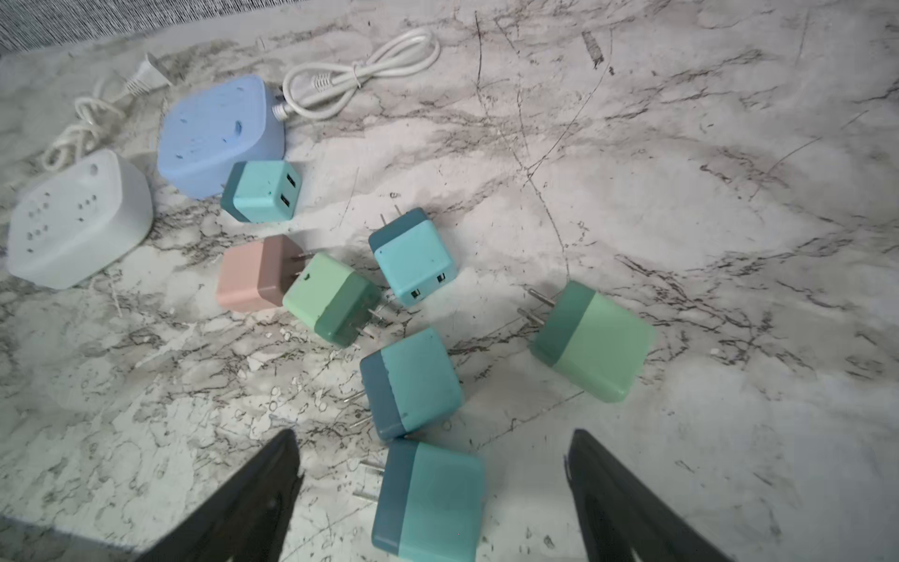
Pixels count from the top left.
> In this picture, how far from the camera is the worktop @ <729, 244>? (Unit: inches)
7.2 inches
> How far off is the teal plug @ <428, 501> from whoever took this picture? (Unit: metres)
0.138 metres
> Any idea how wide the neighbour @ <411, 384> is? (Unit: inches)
1.8 inches
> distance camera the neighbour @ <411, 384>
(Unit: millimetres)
158 millimetres
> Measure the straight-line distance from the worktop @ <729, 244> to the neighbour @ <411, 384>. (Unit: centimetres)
19.9 centimetres
